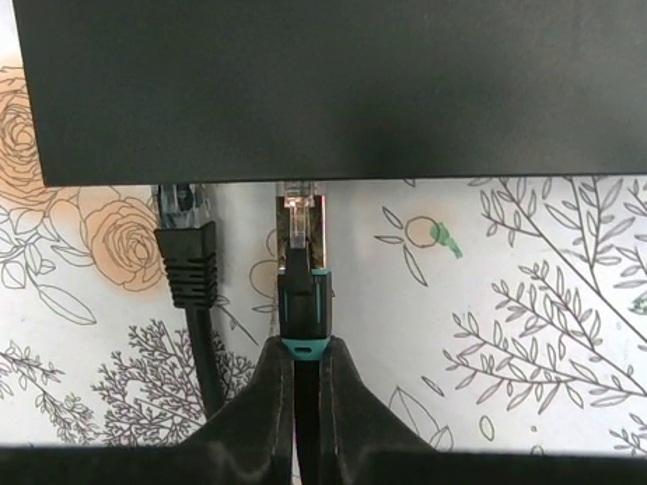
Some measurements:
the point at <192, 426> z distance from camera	0.165 metres.
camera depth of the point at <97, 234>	0.157 metres.
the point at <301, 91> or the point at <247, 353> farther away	The point at <247, 353>.
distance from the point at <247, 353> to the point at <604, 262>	0.096 metres.
